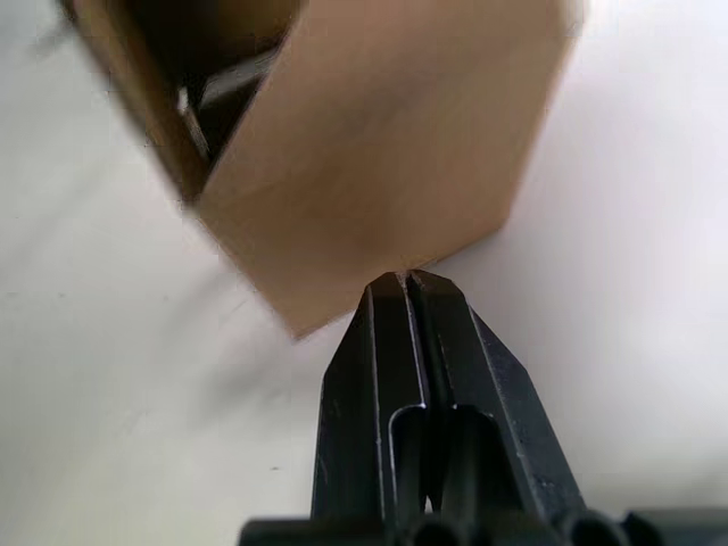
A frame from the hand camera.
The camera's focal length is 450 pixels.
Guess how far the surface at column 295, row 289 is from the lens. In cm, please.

9.0 cm from the camera.

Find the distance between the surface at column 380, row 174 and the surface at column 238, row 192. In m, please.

~0.024 m

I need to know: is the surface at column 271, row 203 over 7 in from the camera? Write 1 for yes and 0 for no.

0

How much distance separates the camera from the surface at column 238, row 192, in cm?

The depth is 6.5 cm.

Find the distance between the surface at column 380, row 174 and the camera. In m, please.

It's about 0.075 m away.

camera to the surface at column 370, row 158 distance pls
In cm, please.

It's 7.1 cm away.

